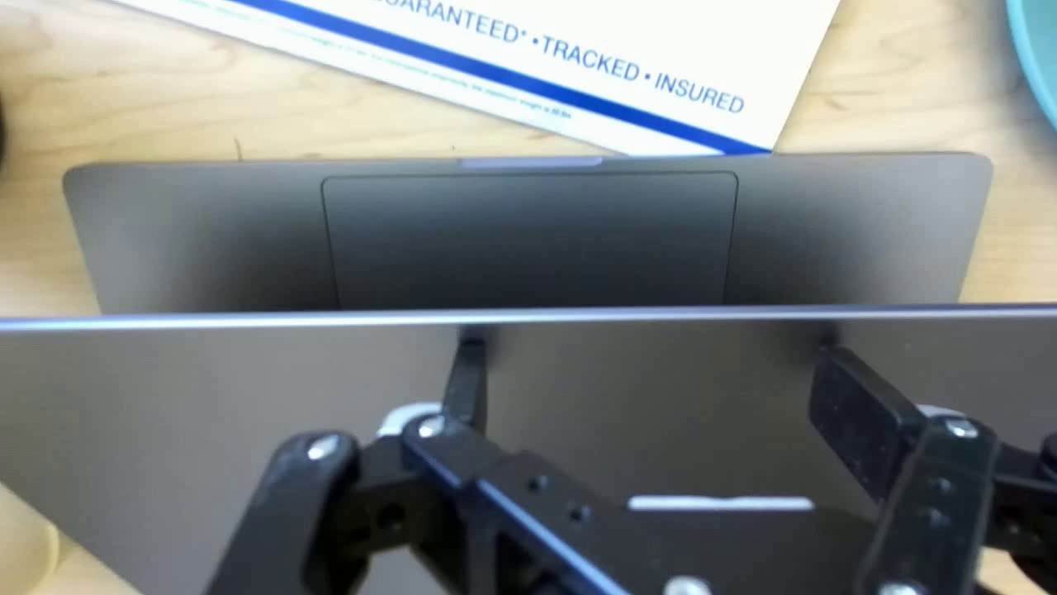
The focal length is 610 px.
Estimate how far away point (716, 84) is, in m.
0.232
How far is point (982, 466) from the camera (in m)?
0.101
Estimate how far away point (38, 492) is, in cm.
18.6
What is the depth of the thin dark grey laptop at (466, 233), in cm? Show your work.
Physical span ≈ 35.9 cm
Endpoints: (80, 238), (977, 227)
Span in the image = √((977 - 80)² + (238 - 227)²) = 897 px
Distance = focal length × physical span / span in the image = 610 × 35.9 / 897 = 24.4 cm
